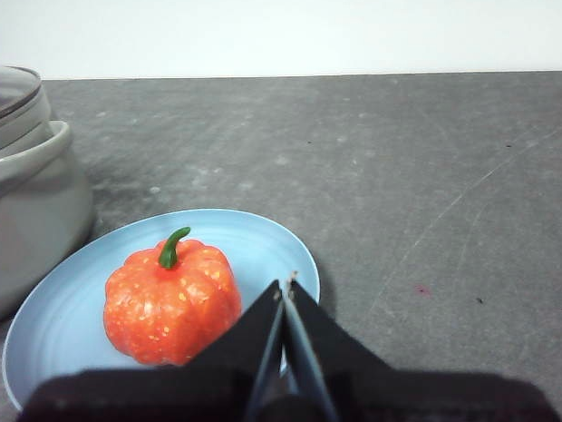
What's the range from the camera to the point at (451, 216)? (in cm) approximately 35.6 centimetres
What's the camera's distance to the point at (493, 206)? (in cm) approximately 36.1 centimetres
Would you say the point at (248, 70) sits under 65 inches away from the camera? yes
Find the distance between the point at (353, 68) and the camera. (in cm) approximately 73.6 centimetres
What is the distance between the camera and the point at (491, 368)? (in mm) approximately 235 millimetres
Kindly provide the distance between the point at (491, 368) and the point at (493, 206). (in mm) approximately 171 millimetres
